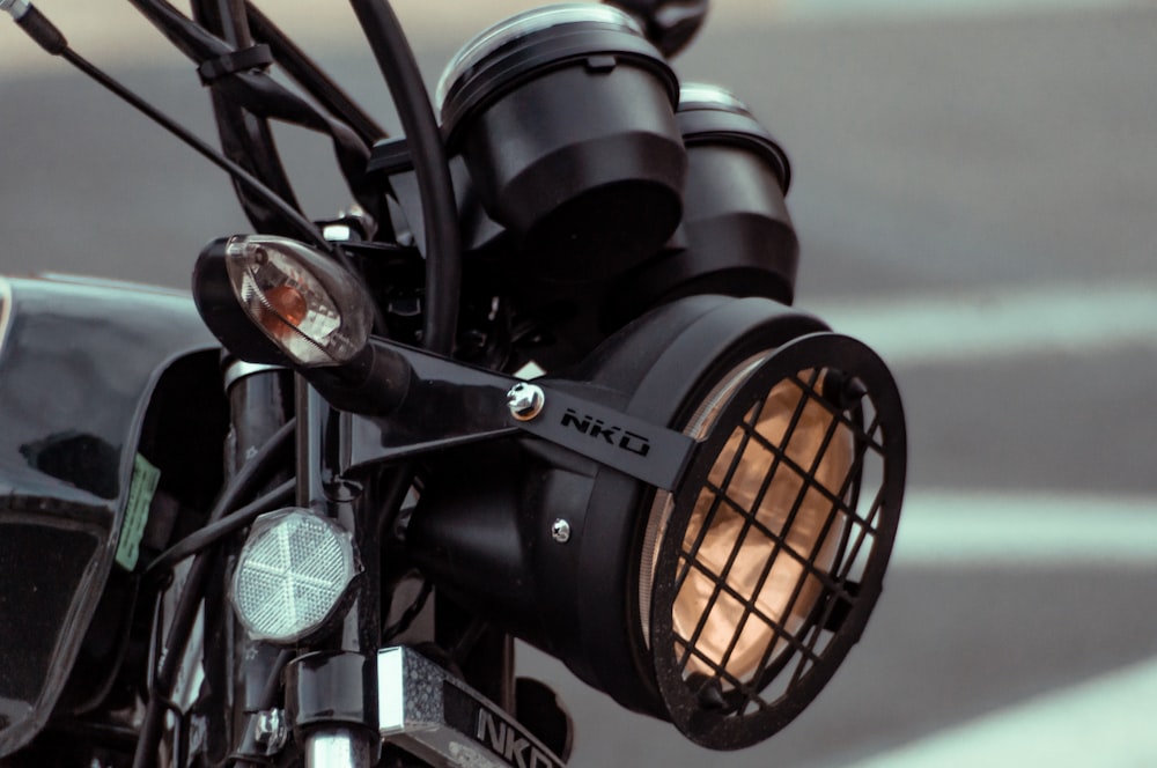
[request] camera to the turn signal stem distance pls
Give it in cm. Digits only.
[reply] 100.8
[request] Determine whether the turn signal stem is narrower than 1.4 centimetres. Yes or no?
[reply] no
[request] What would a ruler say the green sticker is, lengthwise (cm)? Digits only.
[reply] 5.3
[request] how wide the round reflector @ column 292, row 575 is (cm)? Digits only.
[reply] 6.0
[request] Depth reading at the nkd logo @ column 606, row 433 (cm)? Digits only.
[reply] 102.3
